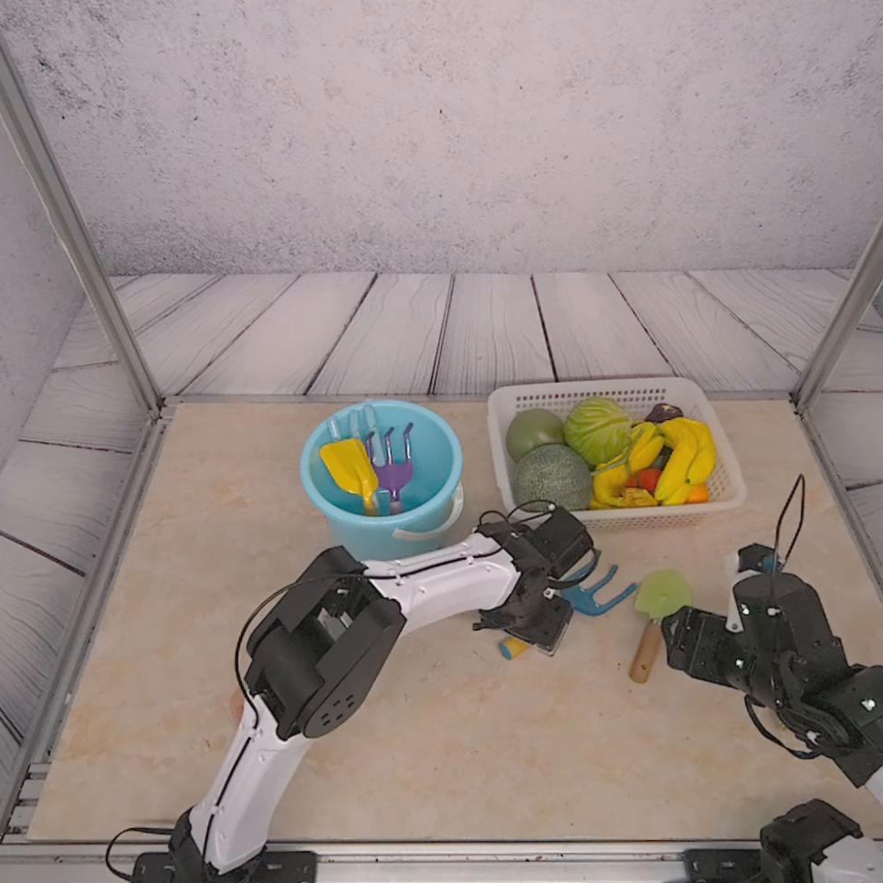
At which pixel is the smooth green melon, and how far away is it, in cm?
(533, 425), 109.2 cm
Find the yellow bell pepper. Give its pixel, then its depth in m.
(610, 481), 1.047 m
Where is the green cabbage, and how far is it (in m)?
(599, 428), 1.007 m
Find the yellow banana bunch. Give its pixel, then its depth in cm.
(691, 460), 98.8 cm
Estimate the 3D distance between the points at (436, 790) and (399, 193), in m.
0.79
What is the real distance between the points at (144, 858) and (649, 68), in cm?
110.1
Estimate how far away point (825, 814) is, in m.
0.67
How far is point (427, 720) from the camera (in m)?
0.87
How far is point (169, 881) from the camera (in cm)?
74.8
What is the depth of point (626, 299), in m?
1.11
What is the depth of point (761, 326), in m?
1.16
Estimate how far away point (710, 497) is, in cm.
102.8
